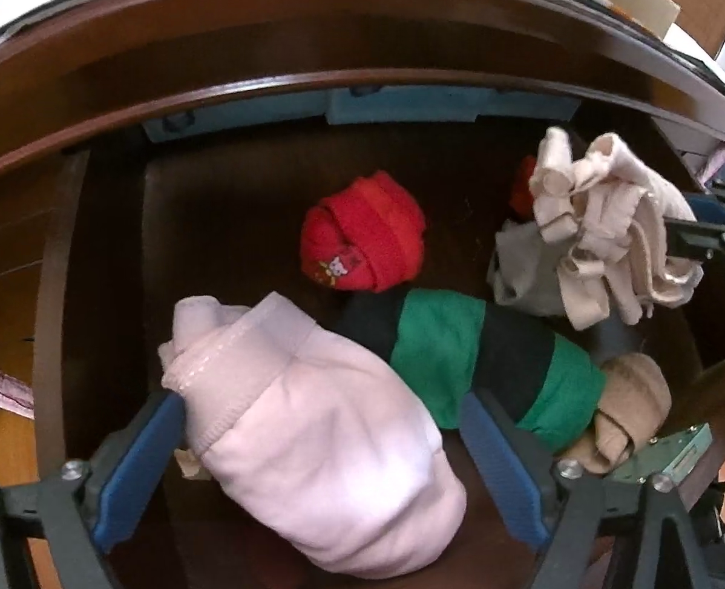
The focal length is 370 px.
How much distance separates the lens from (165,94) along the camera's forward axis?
9.7cm

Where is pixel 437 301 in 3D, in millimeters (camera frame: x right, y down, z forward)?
(33, 3, 158)

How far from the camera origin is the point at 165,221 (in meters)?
0.188

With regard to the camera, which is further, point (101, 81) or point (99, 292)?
point (99, 292)

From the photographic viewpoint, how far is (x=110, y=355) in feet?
0.373

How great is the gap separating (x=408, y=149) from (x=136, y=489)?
0.241 m

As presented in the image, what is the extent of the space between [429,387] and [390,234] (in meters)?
0.073

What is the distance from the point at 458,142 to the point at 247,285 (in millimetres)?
183

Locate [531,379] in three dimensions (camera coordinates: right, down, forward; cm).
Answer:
(7.0, 3.4, 13.7)

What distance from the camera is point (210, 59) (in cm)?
9.0

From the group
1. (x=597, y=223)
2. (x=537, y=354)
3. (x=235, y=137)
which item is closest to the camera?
(x=597, y=223)

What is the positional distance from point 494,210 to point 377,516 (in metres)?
0.193

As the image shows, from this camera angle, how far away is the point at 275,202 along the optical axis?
8.04 inches

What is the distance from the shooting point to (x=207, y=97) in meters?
0.107

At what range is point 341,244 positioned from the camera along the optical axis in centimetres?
16.8

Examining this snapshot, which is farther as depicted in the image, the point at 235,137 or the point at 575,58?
the point at 235,137

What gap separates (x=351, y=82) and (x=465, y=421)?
123mm

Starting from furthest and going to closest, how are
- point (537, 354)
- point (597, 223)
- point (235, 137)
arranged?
point (235, 137) → point (537, 354) → point (597, 223)

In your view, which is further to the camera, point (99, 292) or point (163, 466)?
point (99, 292)

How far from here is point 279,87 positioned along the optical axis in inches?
4.52

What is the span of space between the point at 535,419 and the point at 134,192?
0.757 feet

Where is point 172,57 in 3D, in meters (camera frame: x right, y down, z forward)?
(-0.055, -0.072, 0.083)

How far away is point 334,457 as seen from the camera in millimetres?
107
